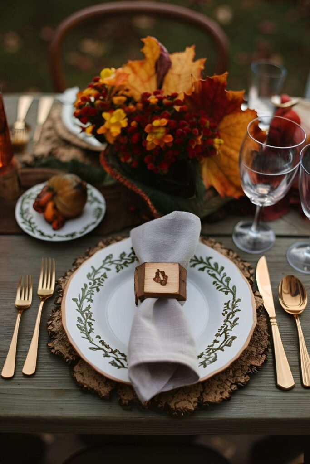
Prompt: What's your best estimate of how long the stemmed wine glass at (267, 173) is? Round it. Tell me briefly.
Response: It comes to about 21 cm.

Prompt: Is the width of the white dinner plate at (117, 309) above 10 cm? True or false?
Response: True.

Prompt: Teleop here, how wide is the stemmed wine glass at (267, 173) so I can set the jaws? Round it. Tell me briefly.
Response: About 8 cm.

